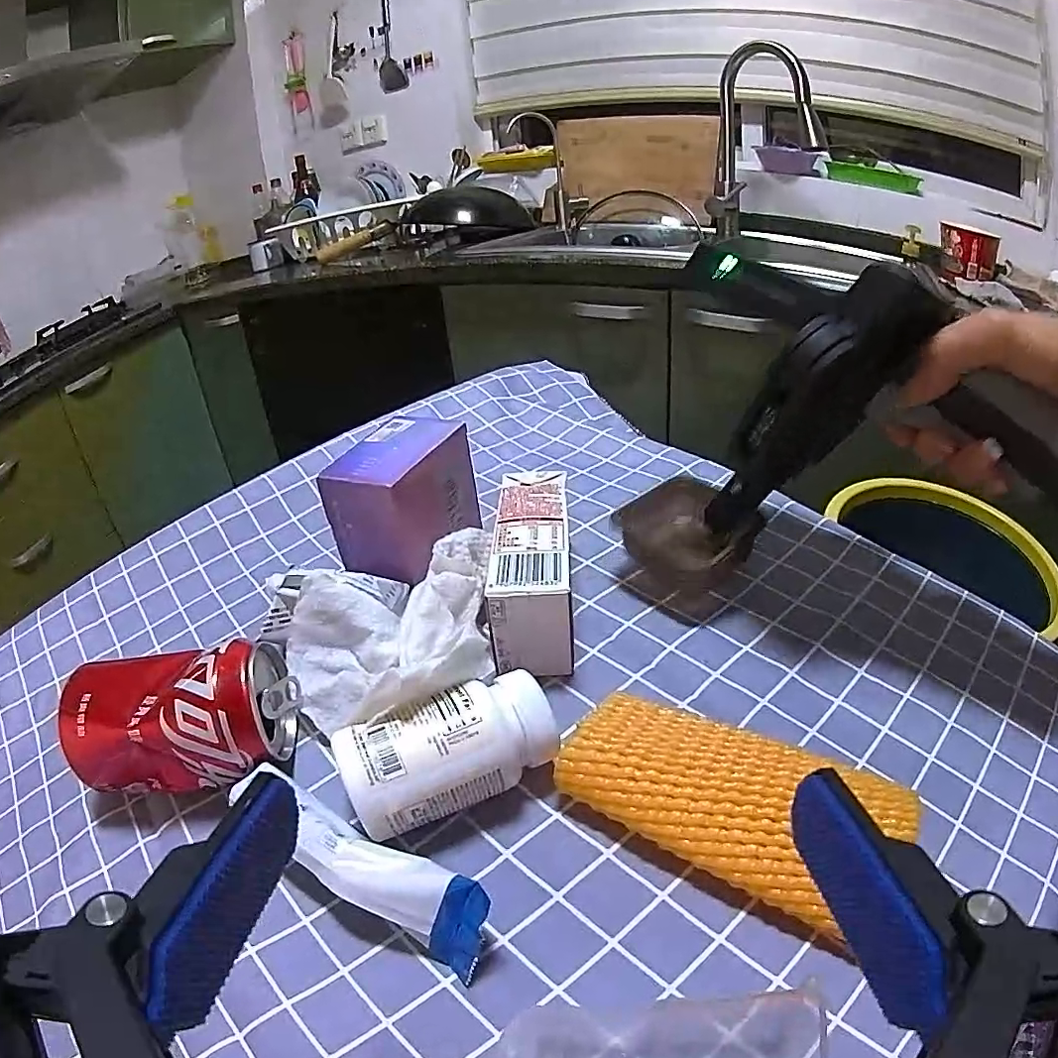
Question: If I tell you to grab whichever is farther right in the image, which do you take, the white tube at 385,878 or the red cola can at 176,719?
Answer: The white tube.

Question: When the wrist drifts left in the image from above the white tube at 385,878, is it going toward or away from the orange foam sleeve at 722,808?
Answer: Away from.

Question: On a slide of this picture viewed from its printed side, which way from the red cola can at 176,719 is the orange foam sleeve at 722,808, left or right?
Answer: Right.

